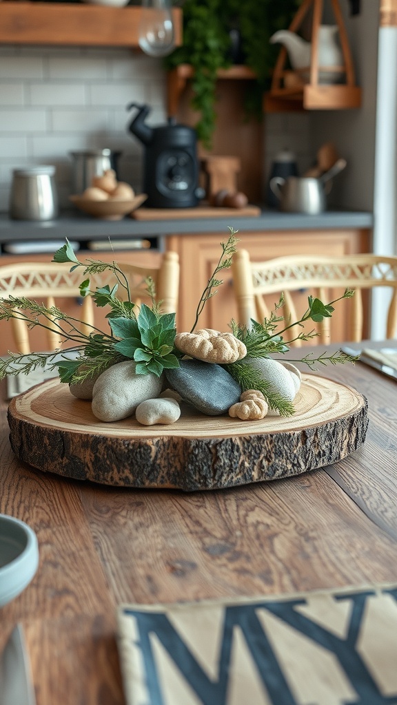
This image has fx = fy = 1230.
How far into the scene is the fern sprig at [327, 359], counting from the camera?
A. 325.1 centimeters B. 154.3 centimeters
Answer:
B
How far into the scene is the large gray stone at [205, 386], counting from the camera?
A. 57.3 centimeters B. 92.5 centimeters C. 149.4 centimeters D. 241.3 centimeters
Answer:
C
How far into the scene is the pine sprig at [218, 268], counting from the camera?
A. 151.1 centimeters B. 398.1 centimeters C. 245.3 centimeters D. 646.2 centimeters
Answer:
A
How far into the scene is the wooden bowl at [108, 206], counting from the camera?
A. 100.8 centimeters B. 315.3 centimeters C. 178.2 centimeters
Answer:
B
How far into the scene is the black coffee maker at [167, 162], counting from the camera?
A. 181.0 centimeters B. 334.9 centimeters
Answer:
B
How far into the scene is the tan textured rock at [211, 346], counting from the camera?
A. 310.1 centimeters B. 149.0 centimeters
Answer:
B
